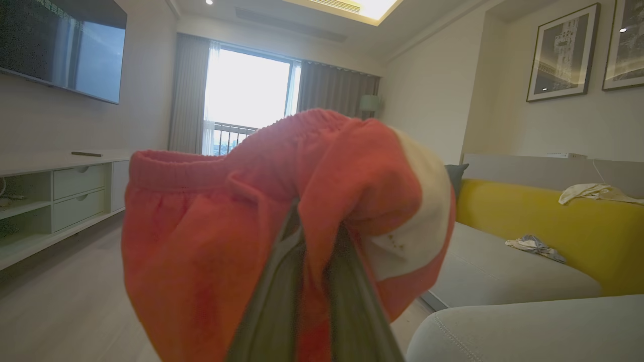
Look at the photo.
Input: What's the range from the camera to the point at (518, 101)?
A) 3.6 meters
B) 2.1 meters
Output: B
Input: Depth estimate for the point at (454, 122), please.
A) 4.8 meters
B) 0.6 meters
C) 2.4 meters
D) 1.2 meters
Output: C
Input: As seen in the photo, which lies farther from the camera: the point at (142, 61) or the point at (582, 175)?
A) the point at (142, 61)
B) the point at (582, 175)
Output: A
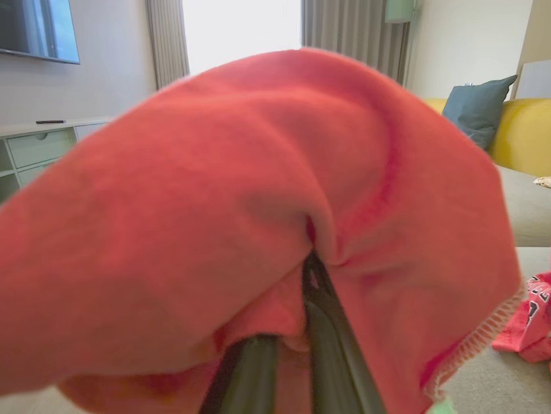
Input: What's the range from the camera to the point at (346, 19)?
A) 3.2 meters
B) 0.3 meters
C) 1.5 meters
D) 0.7 meters
Output: A
Input: Depth estimate for the point at (409, 73), please.
A) 3.2 meters
B) 1.7 meters
Output: A
Input: As seen in the photo, which lies farther from the camera: the point at (424, 62) or the point at (460, 107)?
A) the point at (460, 107)
B) the point at (424, 62)
Output: B
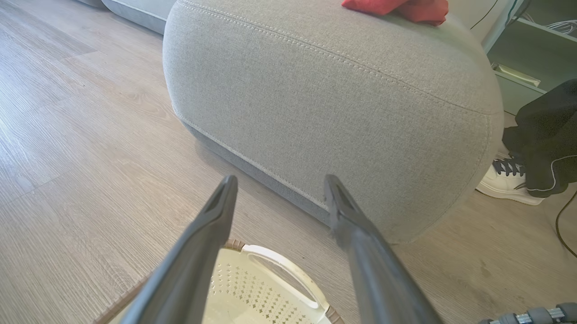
Input: What's the range from the camera to the point at (50, 195)?
A) 0.4 meters
B) 0.9 meters
C) 0.6 meters
D) 1.3 meters
Output: A
Input: Depth estimate for the point at (505, 305), please.
A) 0.4 meters
B) 0.9 meters
Output: A
Input: As seen in the photo, which lies farther from the camera: the point at (124, 69) or the point at (320, 24)?
A) the point at (320, 24)
B) the point at (124, 69)
Output: B
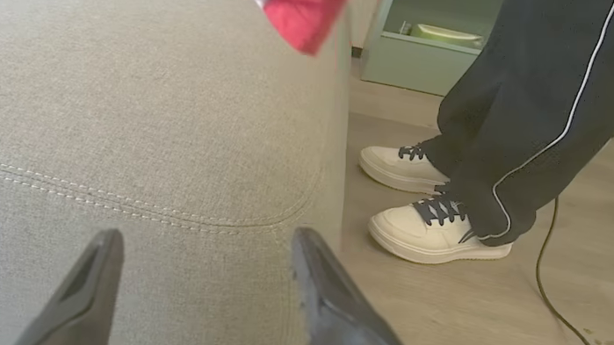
Input: What's the range from the camera to the point at (155, 173)?
A) 0.6 meters
B) 0.1 meters
C) 0.3 meters
Output: C
Input: Depth estimate for the point at (2, 297), please.
A) 0.1 meters
B) 0.3 meters
Output: B
Input: As seen in the photo, which lies farther from the camera: the point at (587, 261) or the point at (98, 301)?
A) the point at (98, 301)
B) the point at (587, 261)
Output: B
